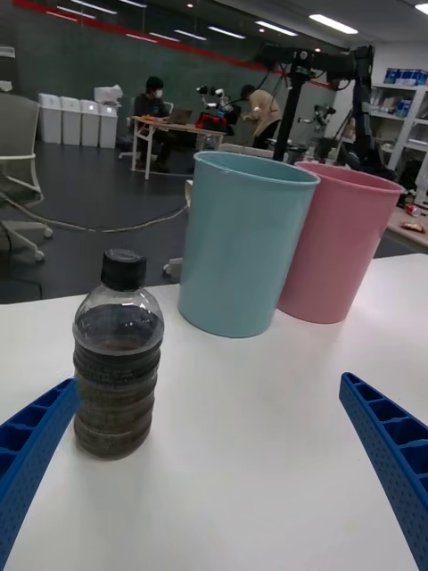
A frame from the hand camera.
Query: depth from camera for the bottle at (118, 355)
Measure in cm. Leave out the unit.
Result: 24.6
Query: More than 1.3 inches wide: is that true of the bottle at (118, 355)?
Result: yes
